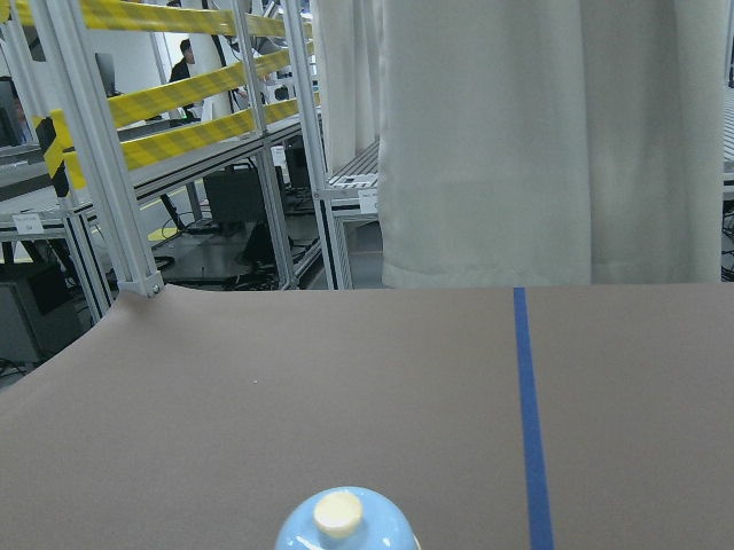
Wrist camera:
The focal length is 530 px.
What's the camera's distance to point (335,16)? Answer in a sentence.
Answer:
The camera is 1.229 m from point (335,16).
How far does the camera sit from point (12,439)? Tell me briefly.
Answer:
0.387 m.
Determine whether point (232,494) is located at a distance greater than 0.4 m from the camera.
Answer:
no
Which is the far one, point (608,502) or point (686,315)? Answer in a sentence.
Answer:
The more distant is point (686,315).
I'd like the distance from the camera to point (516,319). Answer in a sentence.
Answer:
That's 0.450 m.
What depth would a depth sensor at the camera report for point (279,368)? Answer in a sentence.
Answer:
It's 0.431 m away.
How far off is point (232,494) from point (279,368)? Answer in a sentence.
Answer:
The distance is about 0.135 m.
